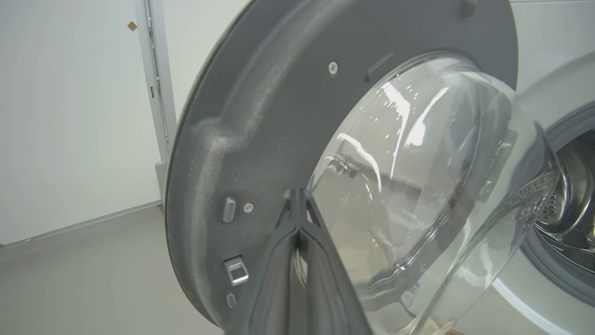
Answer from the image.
Question: Depth estimate for the surface at (529, 291), please.
a: 15 inches
b: 22 inches
c: 51 inches
d: 34 inches
Answer: a

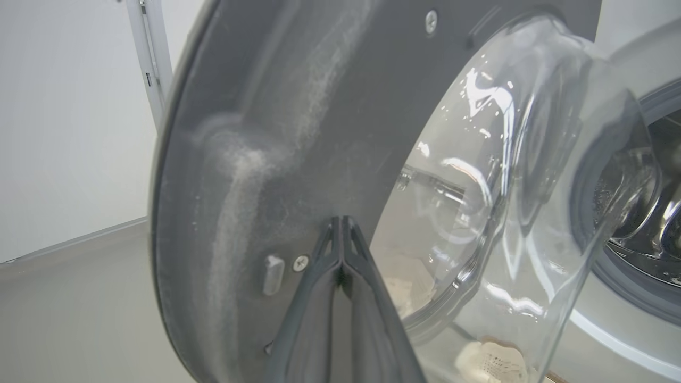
Question: Depth estimate for the surface at (591, 350), please.
a: 15 inches
b: 22 inches
Answer: a

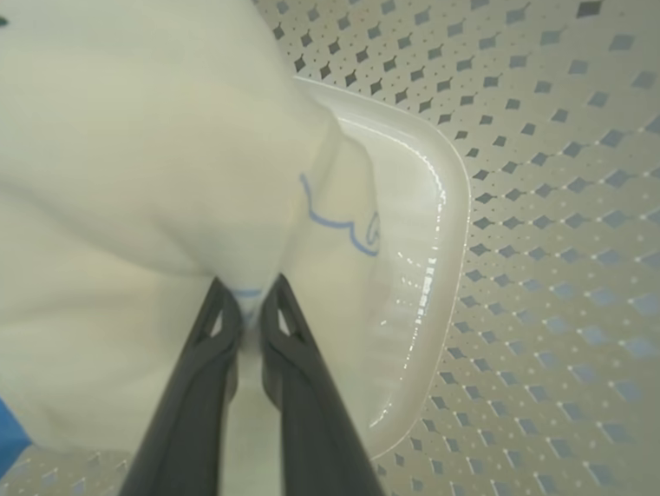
Question: Depth estimate for the basket at (567, 135), please.
a: 6 inches
b: 12 inches
c: 17 inches
d: 8 inches
Answer: a

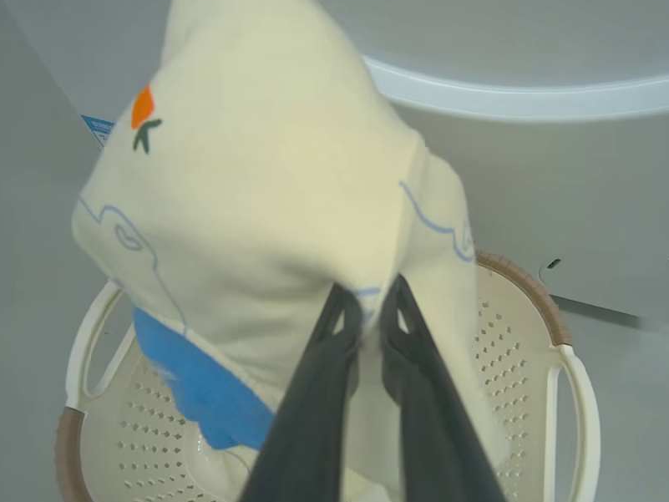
Question: Depth estimate for the surface at (545, 344), please.
a: 34 inches
b: 10 inches
c: 19 inches
Answer: b

